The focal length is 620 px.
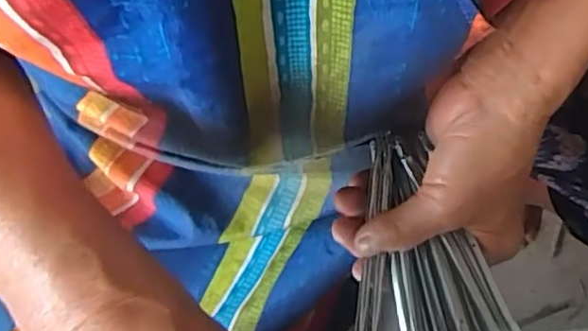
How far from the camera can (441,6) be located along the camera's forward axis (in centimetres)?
23.1

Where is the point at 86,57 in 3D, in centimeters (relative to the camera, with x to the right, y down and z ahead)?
(-7.1, -4.0, 24.0)

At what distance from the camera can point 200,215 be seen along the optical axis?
42.0cm

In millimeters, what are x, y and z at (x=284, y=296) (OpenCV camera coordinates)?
(-3, 86, 436)

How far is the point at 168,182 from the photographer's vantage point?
427 mm

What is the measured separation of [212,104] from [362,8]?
0.07 m

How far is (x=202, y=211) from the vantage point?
421mm

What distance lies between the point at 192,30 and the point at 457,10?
0.10 m

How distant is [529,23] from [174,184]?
0.25 meters

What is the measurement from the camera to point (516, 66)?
0.930 ft

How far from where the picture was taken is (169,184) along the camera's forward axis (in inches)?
16.77

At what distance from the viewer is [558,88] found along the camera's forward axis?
27.9cm

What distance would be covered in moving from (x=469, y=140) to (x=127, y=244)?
0.493 ft

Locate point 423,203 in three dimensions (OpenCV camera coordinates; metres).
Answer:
(0.063, 0.019, 0.297)

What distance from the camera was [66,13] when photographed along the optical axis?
201 millimetres

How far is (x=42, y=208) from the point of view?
261 millimetres

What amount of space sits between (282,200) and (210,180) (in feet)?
0.16
